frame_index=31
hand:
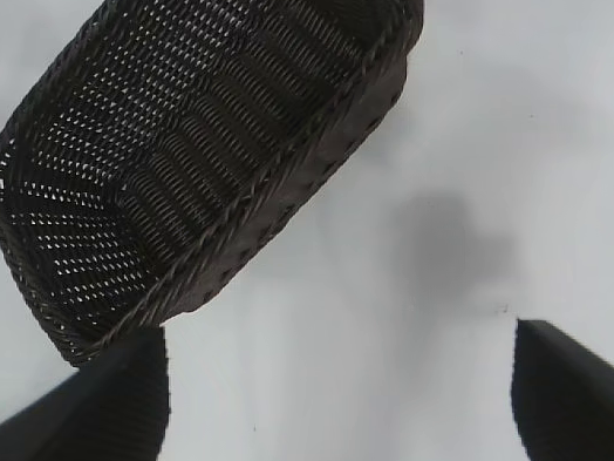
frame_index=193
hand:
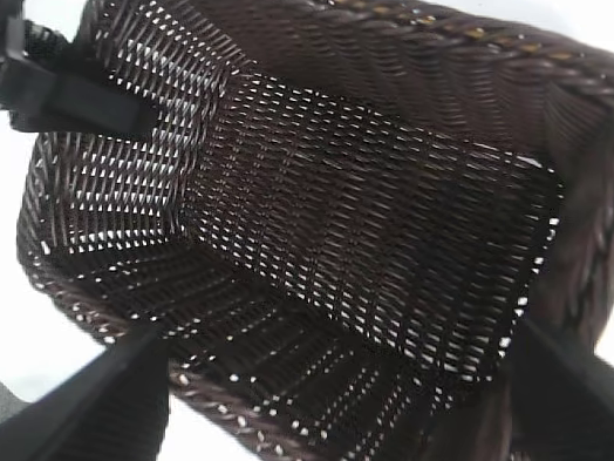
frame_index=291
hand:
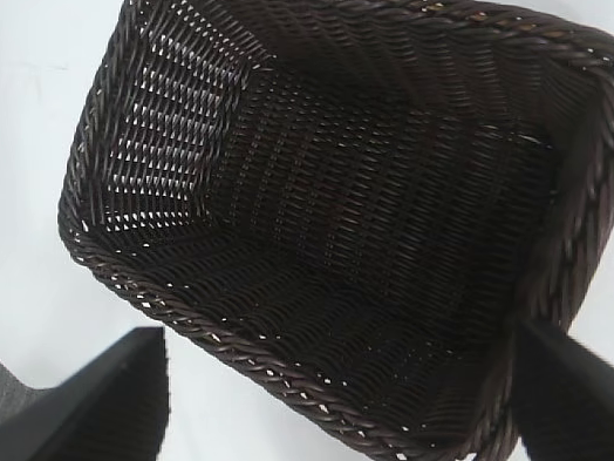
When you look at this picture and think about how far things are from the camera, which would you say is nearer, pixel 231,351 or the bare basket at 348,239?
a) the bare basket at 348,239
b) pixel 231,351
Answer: b
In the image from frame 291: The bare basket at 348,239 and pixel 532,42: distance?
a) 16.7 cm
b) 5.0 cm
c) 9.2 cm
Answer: a
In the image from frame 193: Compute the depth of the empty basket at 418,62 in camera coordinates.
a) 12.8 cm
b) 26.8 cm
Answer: b
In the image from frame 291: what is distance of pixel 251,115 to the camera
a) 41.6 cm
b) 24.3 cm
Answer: a
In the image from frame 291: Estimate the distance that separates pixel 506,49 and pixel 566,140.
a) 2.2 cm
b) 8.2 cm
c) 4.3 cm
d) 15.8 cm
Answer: b
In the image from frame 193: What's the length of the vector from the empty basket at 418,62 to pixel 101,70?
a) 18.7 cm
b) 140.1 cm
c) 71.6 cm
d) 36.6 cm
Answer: a
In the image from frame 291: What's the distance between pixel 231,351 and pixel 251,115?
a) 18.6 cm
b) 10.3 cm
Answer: a
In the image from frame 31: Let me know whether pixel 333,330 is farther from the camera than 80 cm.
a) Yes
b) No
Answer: b
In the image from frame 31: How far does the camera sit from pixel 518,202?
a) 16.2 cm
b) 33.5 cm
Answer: b
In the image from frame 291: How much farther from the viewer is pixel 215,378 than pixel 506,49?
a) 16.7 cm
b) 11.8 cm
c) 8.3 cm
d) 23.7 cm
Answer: a
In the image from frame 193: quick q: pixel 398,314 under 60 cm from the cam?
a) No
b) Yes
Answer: b
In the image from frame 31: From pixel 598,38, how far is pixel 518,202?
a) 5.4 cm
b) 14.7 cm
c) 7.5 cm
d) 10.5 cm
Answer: d
